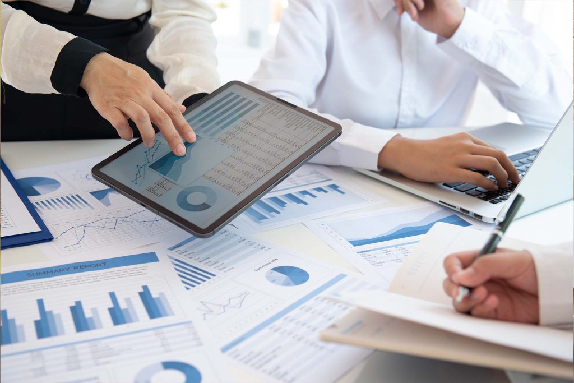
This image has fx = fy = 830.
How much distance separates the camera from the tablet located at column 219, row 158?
Around 98.8 cm
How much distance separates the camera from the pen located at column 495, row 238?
Around 80.2 cm
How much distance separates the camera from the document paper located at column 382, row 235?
Around 100.5 cm
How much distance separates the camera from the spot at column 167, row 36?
Around 126.1 cm
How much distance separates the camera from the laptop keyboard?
Around 110.0 cm
